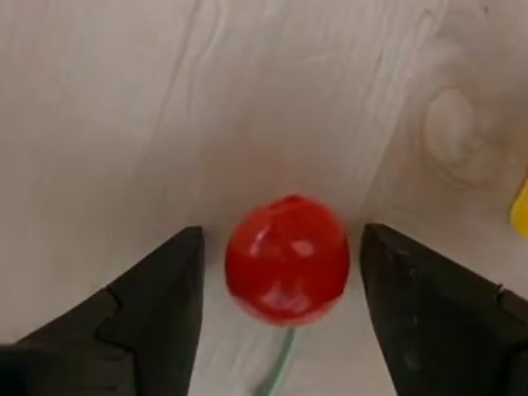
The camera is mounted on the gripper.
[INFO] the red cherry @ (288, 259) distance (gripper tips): 2 cm
